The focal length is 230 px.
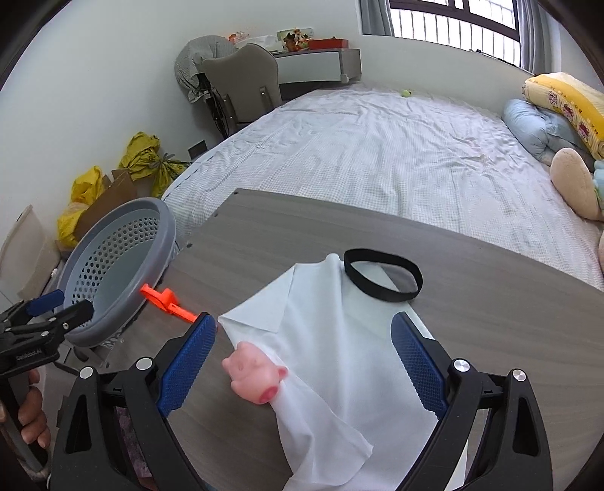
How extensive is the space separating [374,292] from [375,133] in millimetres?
613

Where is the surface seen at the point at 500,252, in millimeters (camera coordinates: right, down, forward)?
(222, -6, 191)

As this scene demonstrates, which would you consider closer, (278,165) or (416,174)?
(416,174)

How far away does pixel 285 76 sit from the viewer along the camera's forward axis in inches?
42.13

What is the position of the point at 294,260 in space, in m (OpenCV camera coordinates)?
(-0.009, 0.003, 0.226)

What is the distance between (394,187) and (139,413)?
486 millimetres

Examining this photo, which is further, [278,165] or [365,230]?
[278,165]

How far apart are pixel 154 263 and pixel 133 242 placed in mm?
225

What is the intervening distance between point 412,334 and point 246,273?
0.17m

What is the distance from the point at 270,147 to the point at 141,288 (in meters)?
0.55

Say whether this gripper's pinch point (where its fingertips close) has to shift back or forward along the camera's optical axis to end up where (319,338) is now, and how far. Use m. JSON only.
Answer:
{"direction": "forward", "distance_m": 0.042}

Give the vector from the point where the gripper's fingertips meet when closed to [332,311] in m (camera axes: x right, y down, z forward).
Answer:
(0.022, 0.005, 0.048)

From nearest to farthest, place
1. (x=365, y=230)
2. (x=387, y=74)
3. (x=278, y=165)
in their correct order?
(x=365, y=230), (x=278, y=165), (x=387, y=74)

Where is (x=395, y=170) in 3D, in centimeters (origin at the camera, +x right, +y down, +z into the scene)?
(20.7, -19.5, 46.5)

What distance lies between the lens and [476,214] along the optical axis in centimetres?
35.6

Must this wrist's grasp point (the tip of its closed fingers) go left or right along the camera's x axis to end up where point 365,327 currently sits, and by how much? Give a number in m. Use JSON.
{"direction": "right", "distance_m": 0.048}

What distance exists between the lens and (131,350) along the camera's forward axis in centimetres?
18.0

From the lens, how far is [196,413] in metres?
0.14

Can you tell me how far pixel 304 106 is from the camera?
0.87 metres

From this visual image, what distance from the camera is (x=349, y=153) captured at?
0.53m

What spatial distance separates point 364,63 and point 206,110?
1.18 metres

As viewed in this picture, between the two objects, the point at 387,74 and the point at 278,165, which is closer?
the point at 278,165

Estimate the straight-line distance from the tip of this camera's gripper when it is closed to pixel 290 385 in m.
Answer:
0.06

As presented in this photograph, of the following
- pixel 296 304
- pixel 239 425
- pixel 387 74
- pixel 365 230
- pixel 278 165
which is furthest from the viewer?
pixel 387 74

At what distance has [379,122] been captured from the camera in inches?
26.40

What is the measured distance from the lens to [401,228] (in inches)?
9.14

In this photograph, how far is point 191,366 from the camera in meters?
0.08
